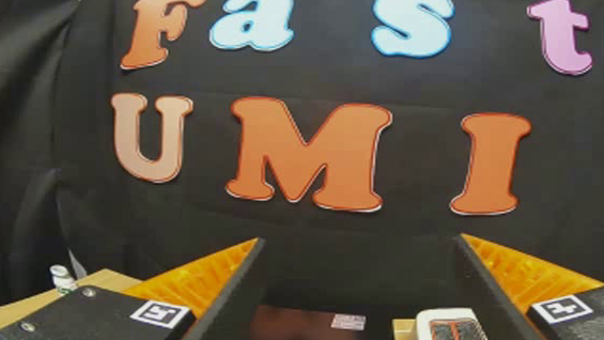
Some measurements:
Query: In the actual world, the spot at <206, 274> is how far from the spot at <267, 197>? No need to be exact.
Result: Approx. 0.75 metres.
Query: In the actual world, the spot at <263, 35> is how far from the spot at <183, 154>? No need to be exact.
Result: Approx. 0.42 metres.
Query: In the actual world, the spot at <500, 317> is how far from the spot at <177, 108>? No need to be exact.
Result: Approx. 0.96 metres.
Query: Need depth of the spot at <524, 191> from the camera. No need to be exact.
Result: Approx. 0.74 metres.
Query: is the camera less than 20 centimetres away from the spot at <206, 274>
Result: Yes.
